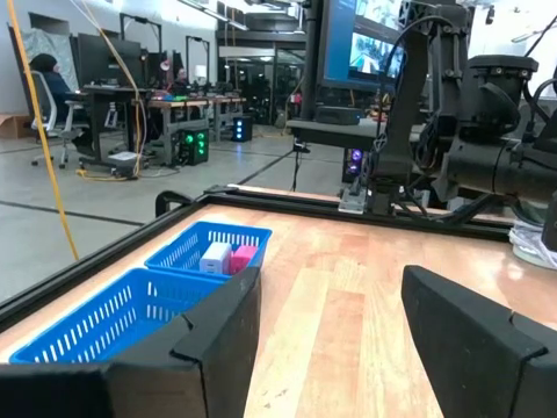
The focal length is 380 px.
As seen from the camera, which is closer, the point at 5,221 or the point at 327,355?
the point at 327,355

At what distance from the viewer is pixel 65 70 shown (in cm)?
406.5

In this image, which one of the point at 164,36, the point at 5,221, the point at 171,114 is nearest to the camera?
the point at 5,221

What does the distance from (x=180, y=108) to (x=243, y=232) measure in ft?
12.118

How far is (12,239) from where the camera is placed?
7.223 feet

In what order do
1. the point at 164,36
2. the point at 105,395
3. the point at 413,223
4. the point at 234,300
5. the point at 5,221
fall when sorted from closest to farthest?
1. the point at 105,395
2. the point at 234,300
3. the point at 413,223
4. the point at 5,221
5. the point at 164,36

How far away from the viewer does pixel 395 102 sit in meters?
0.626

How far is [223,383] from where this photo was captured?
0.229 ft

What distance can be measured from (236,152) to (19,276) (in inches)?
126.84

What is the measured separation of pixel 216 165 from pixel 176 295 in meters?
3.812

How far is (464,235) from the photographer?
0.716 m

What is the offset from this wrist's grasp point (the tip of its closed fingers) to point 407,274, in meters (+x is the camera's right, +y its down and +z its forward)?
(0.020, -0.002, -0.008)

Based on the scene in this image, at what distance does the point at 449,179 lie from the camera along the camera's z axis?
0.388 metres

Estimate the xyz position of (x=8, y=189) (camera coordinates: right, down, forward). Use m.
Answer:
(-2.100, -0.148, 3.004)

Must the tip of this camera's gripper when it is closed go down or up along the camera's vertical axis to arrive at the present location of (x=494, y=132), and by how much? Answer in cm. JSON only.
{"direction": "up", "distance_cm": 9.6}

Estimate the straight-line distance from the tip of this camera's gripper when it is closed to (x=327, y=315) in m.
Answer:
0.363

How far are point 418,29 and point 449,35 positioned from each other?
0.193 ft

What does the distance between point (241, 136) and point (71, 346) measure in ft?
16.328

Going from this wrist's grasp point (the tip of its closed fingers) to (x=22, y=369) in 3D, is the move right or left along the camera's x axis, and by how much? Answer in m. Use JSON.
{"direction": "left", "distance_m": 0.039}

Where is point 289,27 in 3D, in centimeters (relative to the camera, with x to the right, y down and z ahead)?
(14.8, -234.1, 484.8)

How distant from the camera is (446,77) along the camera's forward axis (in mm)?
439

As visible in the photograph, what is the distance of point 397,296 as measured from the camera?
497 mm

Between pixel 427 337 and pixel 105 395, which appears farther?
pixel 427 337

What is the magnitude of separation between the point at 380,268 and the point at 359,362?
222 millimetres

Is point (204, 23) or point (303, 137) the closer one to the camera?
point (303, 137)

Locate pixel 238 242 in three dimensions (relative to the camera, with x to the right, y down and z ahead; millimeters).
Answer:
(-58, 49, 556)

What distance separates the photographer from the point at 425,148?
0.425m
